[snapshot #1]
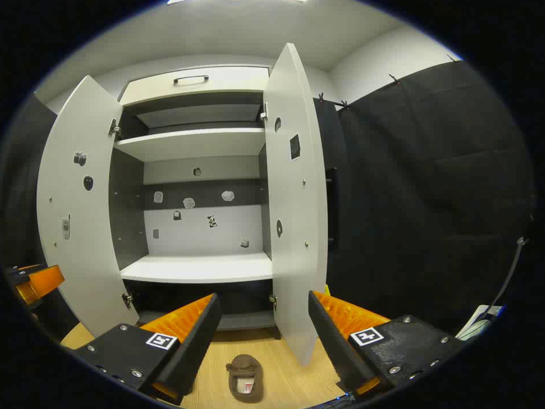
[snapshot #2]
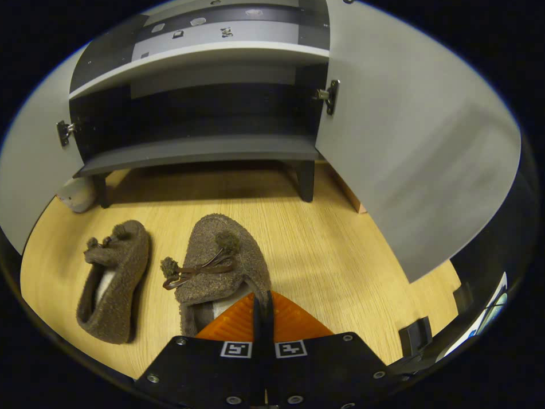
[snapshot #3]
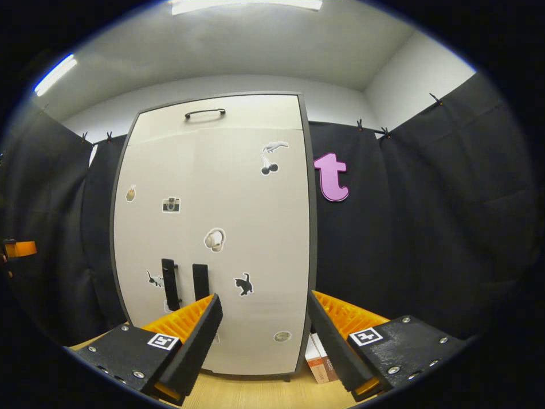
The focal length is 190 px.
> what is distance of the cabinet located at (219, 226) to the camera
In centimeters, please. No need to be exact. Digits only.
36
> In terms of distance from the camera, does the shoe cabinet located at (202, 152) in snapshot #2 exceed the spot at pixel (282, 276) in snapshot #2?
Yes
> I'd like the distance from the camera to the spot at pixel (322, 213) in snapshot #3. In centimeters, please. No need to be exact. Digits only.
96
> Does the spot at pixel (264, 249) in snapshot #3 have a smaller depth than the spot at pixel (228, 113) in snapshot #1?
Yes
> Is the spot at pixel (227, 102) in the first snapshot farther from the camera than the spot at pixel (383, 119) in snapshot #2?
Yes
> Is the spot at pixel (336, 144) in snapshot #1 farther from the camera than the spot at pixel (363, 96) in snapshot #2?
Yes
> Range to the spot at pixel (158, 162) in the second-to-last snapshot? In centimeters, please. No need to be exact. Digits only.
26
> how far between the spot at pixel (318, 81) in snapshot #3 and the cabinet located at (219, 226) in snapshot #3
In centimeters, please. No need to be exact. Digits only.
282
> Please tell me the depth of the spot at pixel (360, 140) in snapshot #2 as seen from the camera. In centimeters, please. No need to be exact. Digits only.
19
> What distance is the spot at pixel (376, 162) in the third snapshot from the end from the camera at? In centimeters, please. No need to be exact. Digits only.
103
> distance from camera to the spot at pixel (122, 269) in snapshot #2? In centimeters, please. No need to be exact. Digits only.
15
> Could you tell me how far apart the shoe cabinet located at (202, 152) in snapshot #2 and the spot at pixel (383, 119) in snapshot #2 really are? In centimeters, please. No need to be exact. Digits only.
27
